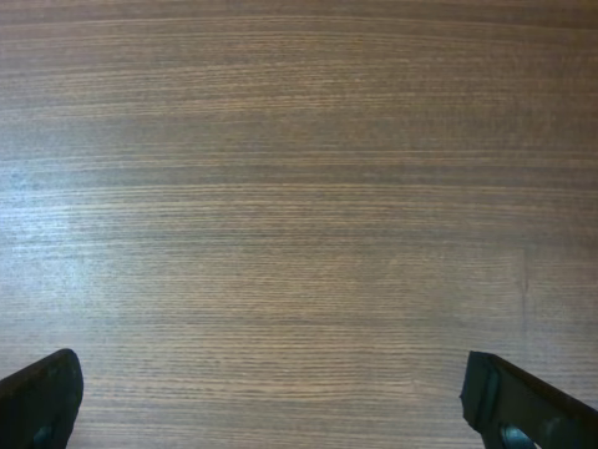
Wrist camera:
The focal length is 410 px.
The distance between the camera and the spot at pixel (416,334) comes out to 0.282 m.
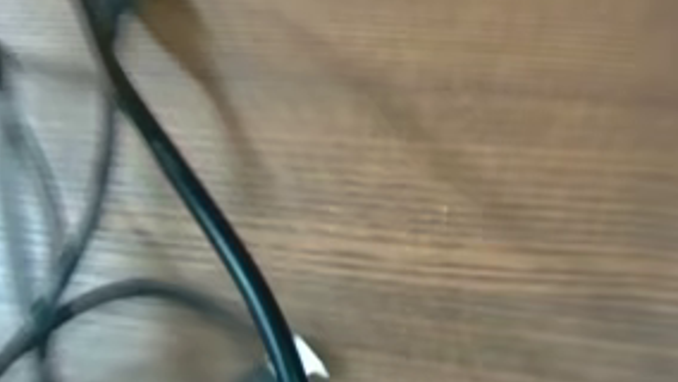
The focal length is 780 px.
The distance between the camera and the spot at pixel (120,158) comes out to 0.223 m.
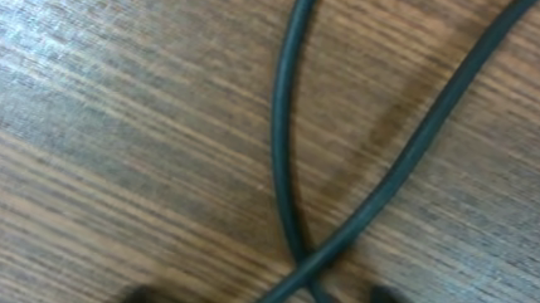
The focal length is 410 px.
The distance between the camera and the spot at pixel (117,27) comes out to 0.090 m.
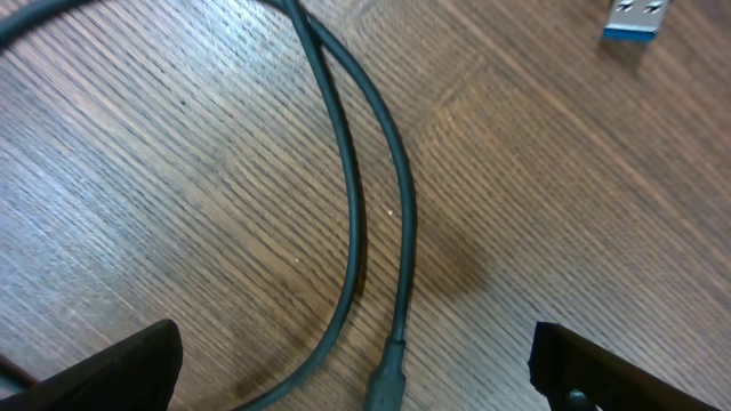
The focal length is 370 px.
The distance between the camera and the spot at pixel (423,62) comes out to 0.109 m.
